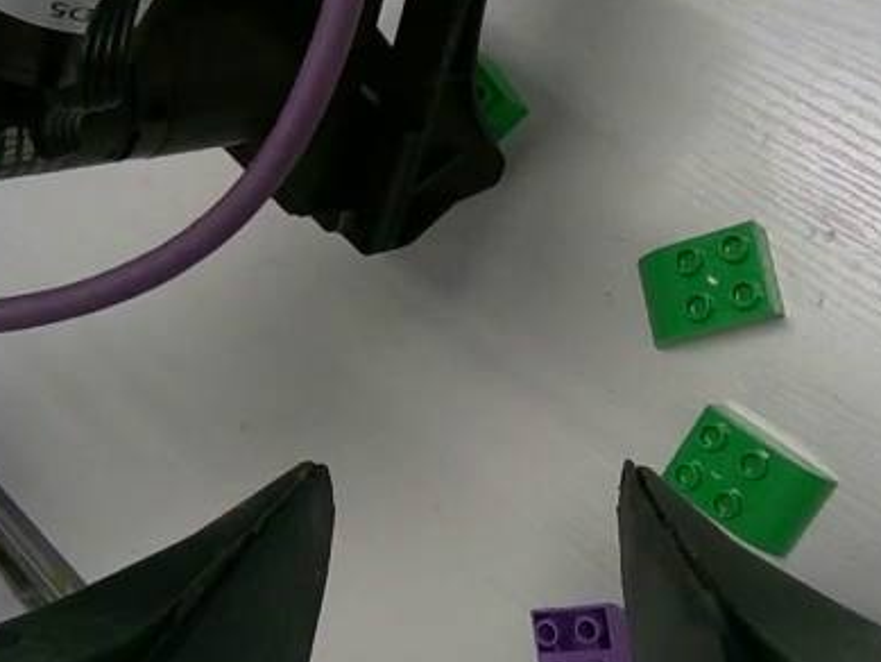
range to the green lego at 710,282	29.7 cm
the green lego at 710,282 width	3.2 cm
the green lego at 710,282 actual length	4.5 cm
